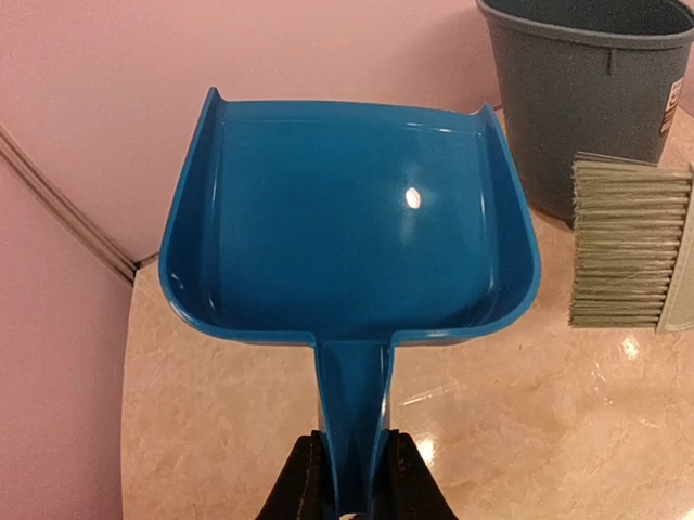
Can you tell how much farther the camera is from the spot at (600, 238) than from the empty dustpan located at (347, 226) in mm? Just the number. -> 43
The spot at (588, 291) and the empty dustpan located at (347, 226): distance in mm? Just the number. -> 169
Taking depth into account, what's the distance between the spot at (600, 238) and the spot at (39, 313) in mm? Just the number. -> 673
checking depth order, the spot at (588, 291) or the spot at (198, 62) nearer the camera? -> spot at (588, 291)
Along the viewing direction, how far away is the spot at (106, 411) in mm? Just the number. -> 510
